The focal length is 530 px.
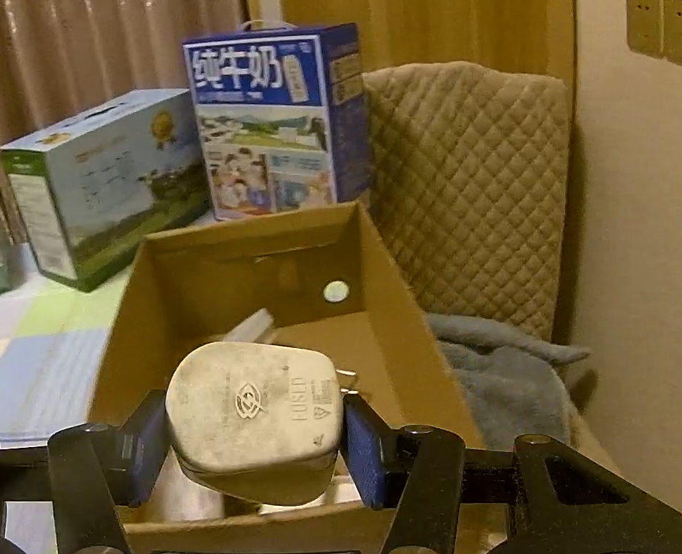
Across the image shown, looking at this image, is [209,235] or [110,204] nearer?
[209,235]

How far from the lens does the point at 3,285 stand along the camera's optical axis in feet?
2.168

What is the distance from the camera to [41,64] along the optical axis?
134.7 centimetres

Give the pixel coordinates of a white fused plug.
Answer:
(252, 423)

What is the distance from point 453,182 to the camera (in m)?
0.822

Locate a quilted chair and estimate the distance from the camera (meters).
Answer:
[472, 181], 0.826 meters

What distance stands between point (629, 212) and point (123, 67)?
4.510 feet

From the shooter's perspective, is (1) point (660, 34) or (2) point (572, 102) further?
(2) point (572, 102)

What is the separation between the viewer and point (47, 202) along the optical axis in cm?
59.3

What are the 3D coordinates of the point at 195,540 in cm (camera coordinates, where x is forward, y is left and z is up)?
(22.4, 6.4, -12.4)

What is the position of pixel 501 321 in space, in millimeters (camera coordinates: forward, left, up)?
(929, -287, -77)

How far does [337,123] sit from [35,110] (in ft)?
3.968

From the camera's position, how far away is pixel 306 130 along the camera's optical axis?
653mm

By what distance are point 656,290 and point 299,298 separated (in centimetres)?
58.6

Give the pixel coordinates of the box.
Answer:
(389, 275)

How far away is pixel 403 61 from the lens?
30.60 inches

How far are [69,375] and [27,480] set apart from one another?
50.4cm

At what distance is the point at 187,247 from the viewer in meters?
0.505

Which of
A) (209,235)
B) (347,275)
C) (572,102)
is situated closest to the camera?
(209,235)

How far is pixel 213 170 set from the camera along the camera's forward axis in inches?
29.88
